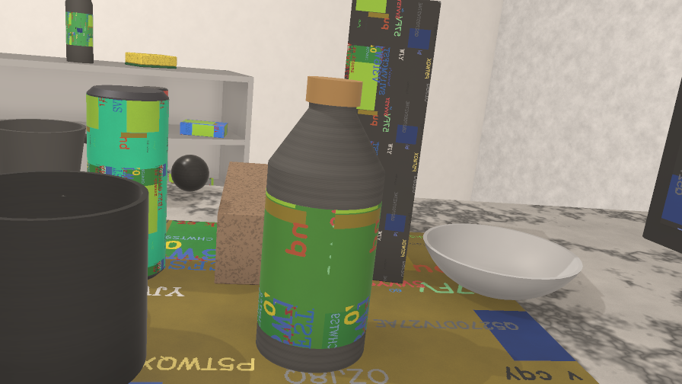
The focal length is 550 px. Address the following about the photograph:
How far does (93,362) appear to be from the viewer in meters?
0.25

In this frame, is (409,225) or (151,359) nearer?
(151,359)

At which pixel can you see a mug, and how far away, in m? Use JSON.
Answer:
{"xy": [72, 277], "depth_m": 0.237}

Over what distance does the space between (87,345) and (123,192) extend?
8.8 cm

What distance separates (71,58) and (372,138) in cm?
115.7

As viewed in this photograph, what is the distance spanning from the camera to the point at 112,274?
0.25 meters

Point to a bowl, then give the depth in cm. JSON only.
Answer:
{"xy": [501, 259], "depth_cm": 48.8}

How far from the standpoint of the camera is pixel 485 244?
0.50 metres

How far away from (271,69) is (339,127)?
2.60 meters

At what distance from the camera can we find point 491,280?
0.39 meters

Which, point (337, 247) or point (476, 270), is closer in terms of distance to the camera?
point (337, 247)

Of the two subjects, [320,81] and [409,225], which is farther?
[409,225]

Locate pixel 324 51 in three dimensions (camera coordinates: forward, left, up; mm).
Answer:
(2903, 87, 747)

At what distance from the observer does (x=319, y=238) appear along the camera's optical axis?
0.926 feet

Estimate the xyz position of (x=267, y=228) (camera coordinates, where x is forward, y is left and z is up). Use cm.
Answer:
(29.9, 4.0, -2.0)

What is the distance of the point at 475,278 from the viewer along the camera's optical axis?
39.8 centimetres

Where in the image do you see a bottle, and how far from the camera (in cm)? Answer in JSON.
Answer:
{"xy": [320, 235], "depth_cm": 28.2}

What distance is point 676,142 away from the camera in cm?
28.9

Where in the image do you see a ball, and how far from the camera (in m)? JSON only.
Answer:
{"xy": [189, 173], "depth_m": 0.611}

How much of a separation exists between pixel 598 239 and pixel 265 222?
0.45 meters

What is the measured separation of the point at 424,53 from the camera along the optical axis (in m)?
0.39
